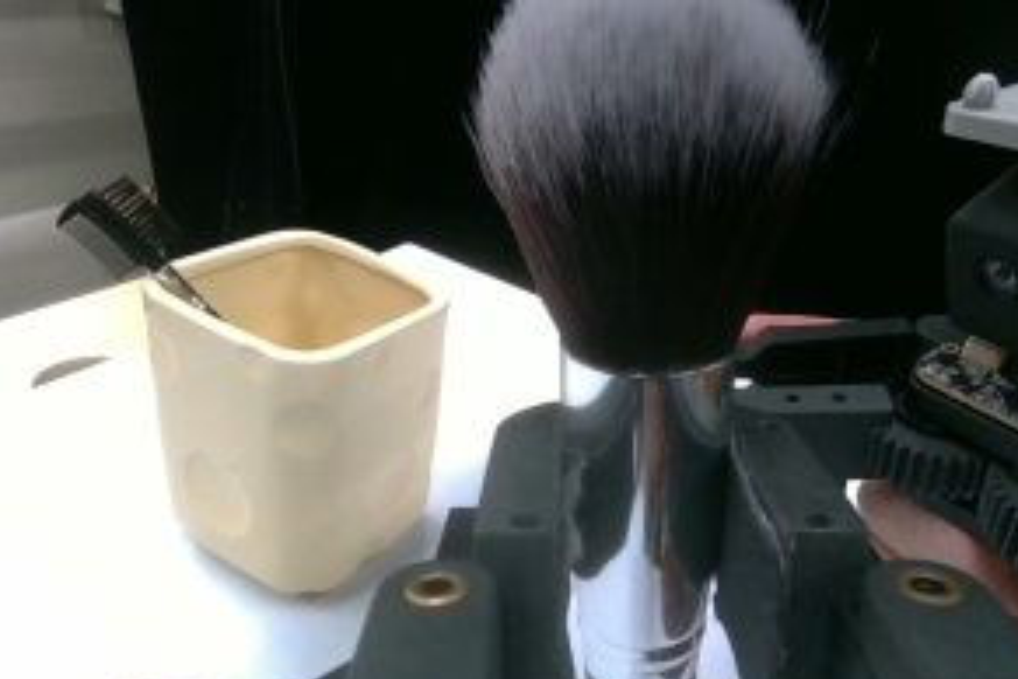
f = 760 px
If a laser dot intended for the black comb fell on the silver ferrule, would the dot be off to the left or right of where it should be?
Right
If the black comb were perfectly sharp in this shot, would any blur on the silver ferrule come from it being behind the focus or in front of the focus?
In front of the focus
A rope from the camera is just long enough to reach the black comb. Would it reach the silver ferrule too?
Yes
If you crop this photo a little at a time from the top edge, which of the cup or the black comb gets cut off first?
The black comb
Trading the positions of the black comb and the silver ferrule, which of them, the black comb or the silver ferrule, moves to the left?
The silver ferrule
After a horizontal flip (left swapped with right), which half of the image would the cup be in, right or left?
Right
